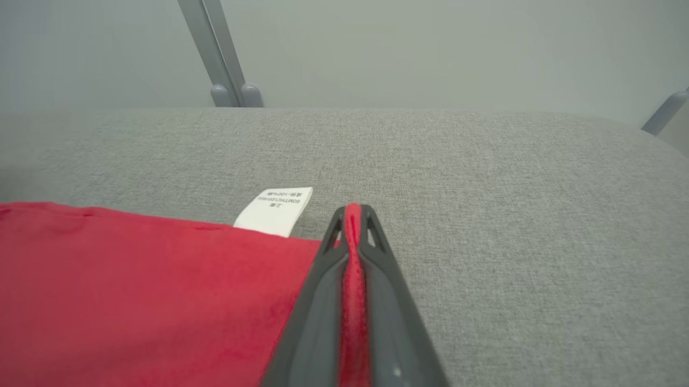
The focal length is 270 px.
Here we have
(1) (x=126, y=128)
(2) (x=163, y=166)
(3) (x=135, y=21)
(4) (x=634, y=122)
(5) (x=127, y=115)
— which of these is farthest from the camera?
(4) (x=634, y=122)

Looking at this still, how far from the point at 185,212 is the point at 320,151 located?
0.341ft

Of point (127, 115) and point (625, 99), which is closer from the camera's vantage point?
point (127, 115)

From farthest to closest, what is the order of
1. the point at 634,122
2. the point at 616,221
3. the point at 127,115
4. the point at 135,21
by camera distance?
the point at 634,122
the point at 135,21
the point at 127,115
the point at 616,221

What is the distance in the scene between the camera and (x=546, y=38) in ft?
1.531

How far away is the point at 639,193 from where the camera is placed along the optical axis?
0.603 feet

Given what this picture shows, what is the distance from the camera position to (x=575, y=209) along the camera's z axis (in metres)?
0.171

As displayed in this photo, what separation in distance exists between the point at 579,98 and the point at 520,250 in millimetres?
608

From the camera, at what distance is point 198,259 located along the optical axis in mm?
132

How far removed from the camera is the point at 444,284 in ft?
0.449

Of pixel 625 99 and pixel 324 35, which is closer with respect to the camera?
pixel 324 35

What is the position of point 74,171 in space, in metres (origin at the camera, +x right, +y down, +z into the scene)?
(-0.212, -0.017, 0.201)

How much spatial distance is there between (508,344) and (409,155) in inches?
5.36

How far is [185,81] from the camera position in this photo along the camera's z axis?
0.564 metres

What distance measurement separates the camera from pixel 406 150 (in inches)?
8.47

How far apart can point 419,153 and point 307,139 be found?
0.308 feet

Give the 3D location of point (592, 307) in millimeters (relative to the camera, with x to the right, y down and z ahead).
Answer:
(124, 58, 129)

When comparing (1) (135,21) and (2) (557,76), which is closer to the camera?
(1) (135,21)

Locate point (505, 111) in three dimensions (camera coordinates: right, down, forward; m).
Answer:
(0.169, -0.085, 0.277)

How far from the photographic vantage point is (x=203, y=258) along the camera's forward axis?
0.133 metres

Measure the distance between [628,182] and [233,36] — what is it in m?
0.592

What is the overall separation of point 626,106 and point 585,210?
627 millimetres

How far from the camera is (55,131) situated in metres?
0.246
